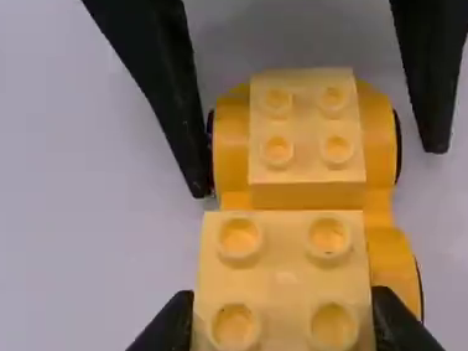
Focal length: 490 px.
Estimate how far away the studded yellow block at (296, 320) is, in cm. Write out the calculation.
Physical size ~ 3.0 cm
Endpoints: (193, 320), (370, 320)
Size in pixels = 370 - 193 = 177 px
Depth = focal length * physical size / size in pixels = 490 * 3.0 / 177 = 8.3 cm
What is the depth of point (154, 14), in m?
0.127
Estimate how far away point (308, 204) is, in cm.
13.3
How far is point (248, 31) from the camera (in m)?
0.206
